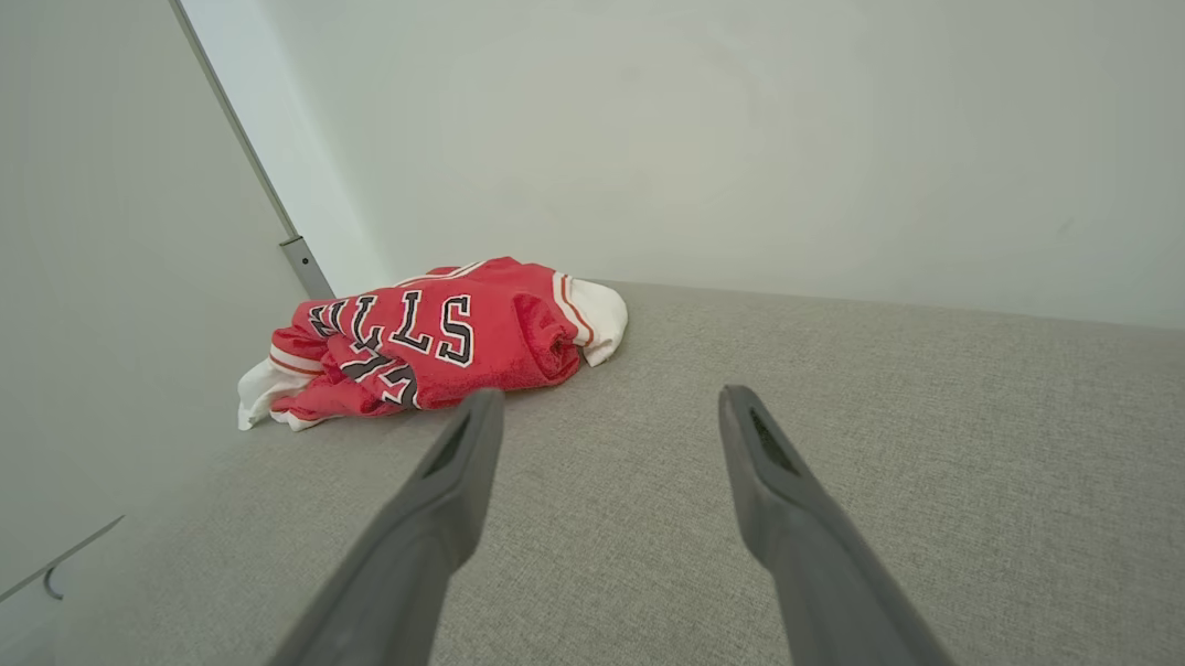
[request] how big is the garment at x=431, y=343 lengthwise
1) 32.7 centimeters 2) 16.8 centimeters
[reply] 1)
